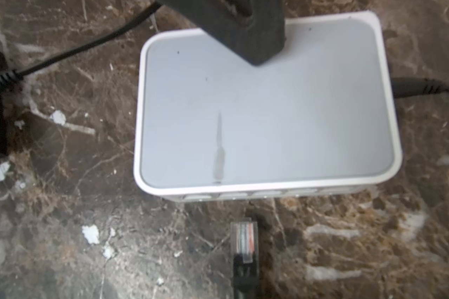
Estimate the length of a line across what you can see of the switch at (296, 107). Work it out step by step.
Physical size ≈ 10.4 cm
Edges: (136, 123), (393, 98)
Size in the image = √((393 − 136)² + (123 − 98)²) = 258 px
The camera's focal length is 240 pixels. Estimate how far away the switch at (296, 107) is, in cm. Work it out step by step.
Depth = focal length × physical size ÷ size in the image = 240 × 10.4 ÷ 258 = 9.7 cm
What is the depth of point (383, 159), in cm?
8.8
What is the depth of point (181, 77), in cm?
10.2
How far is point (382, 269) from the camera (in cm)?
10.1
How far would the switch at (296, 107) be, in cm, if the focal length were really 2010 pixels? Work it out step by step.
Depth = focal length × physical size ÷ size in the image = 2010 × 10.4 ÷ 258 = 81.0 cm
